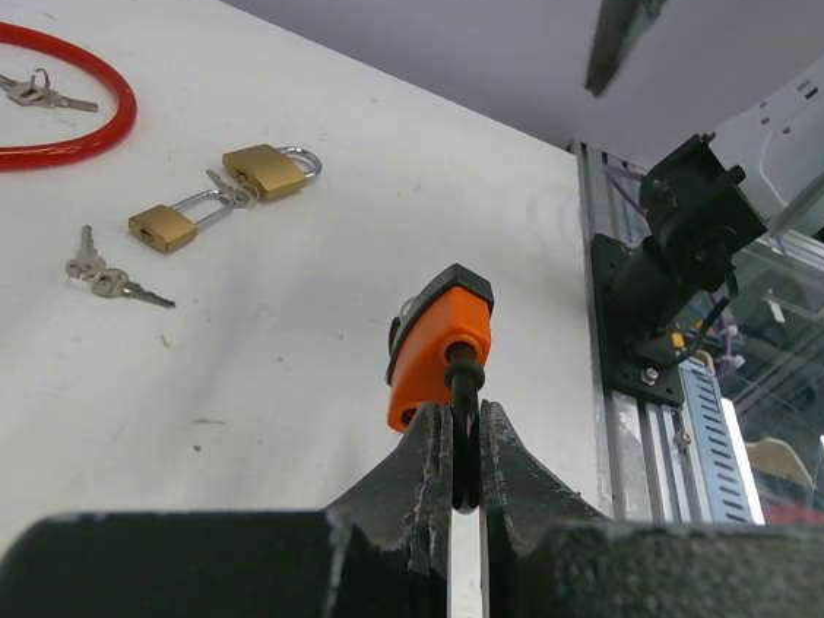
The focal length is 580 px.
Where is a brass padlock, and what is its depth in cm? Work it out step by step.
Location: (271, 168)
Edges: (228, 172), (320, 172)
Span in the image = 320 - 228 = 92 px
Real span: about 7.0 cm
Distance = focal length * real span / span in the image = 580 * 7.0 / 92 = 44.1 cm
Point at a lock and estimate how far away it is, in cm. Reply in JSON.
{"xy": [161, 227], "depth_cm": 35.2}
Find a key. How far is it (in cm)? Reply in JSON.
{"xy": [111, 282], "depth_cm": 32.4}
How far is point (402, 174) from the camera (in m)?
0.514
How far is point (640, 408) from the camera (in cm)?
44.3
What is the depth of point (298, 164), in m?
0.458
